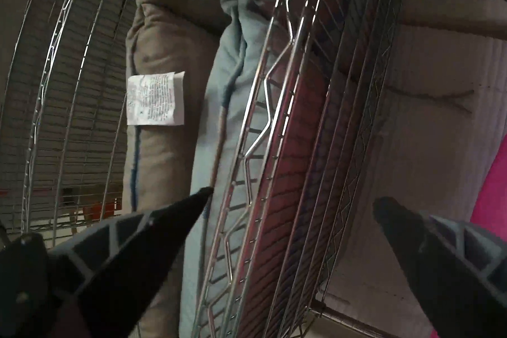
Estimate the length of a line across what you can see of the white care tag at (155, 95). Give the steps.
True size ≈ 4.8 cm
Edges: (155, 74), (155, 124)
Apparent size = 124 − 74 = 50 px
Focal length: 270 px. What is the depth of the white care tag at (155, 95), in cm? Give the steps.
Depth = focal length × true size ÷ apparent size = 270 × 4.8 ÷ 50 = 25.9 cm
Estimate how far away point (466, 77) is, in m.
0.64
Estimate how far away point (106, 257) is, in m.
0.07
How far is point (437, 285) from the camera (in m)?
0.07
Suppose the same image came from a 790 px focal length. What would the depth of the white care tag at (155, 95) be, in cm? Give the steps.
Depth = focal length × true size ÷ apparent size = 790 × 4.8 ÷ 50 = 75.8 cm
